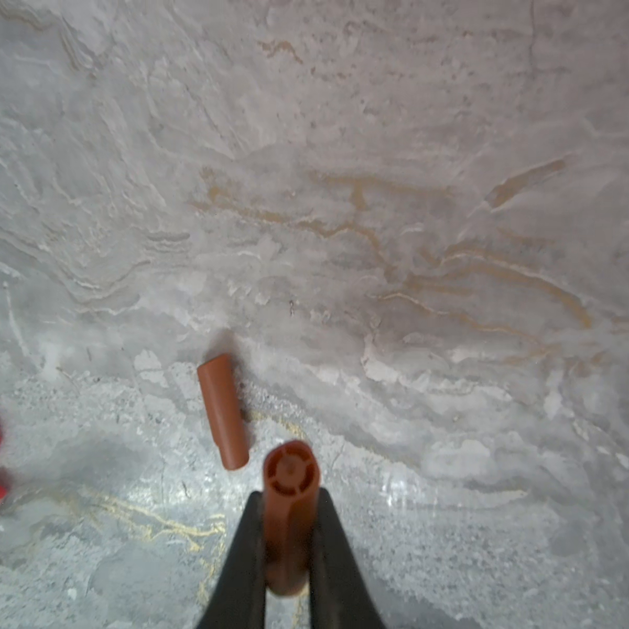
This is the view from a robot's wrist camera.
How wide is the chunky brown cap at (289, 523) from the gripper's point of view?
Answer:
1.1 cm.
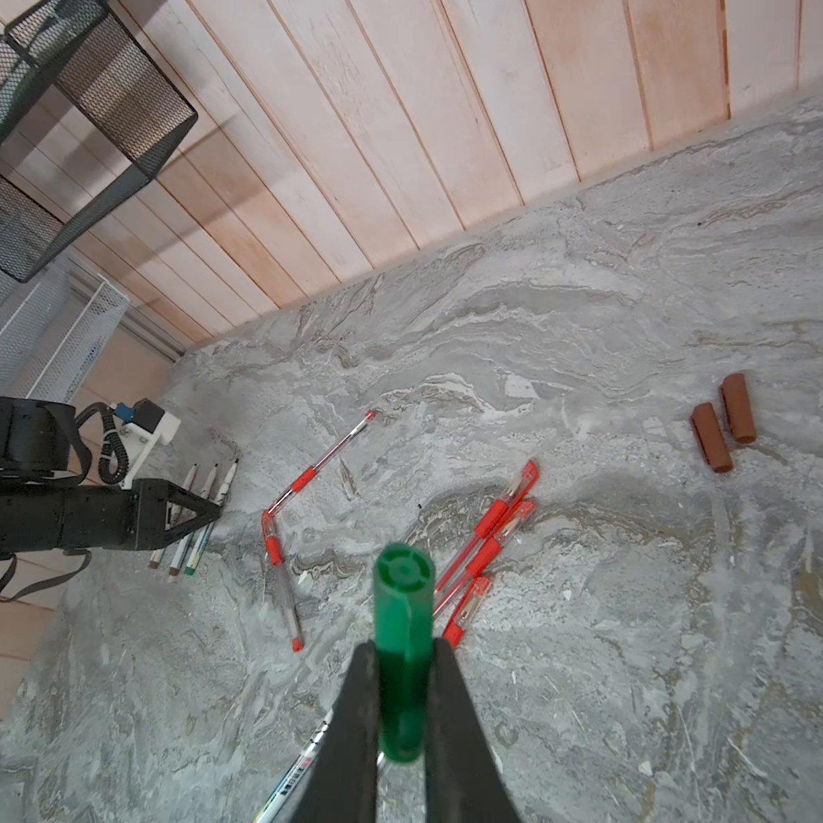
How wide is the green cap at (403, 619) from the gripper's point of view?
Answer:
1.0 cm.
